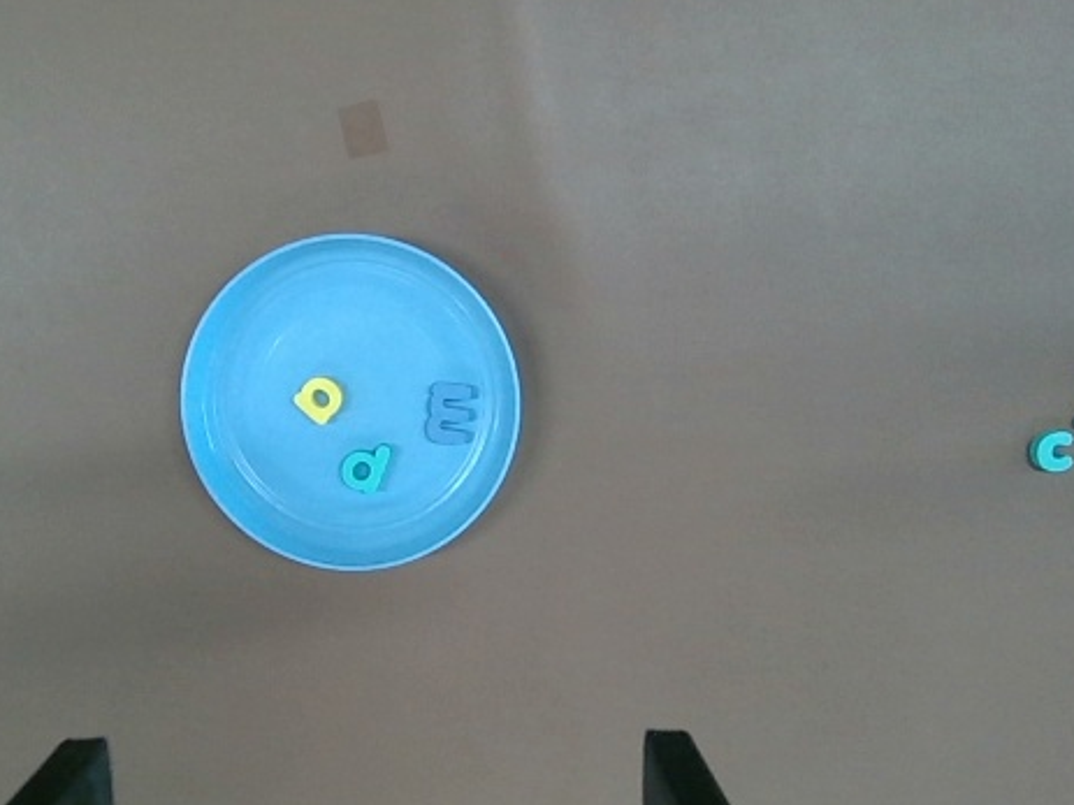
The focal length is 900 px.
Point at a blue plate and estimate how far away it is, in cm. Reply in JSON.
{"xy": [351, 376], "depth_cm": 54.0}
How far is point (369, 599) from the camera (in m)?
0.565
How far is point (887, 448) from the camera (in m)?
0.546
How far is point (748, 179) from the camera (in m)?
0.522
